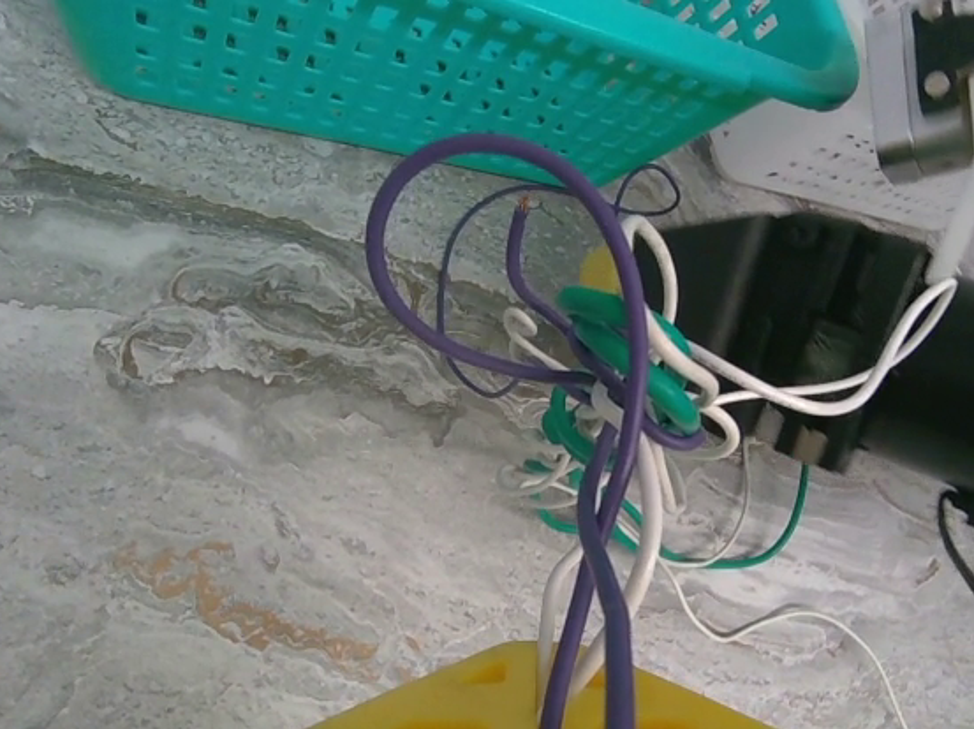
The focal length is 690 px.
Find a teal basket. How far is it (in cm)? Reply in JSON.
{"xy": [612, 83], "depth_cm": 20.8}
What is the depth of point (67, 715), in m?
0.156
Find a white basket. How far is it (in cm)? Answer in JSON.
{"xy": [791, 150], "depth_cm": 31.5}
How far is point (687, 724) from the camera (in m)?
0.070
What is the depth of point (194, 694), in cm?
17.0
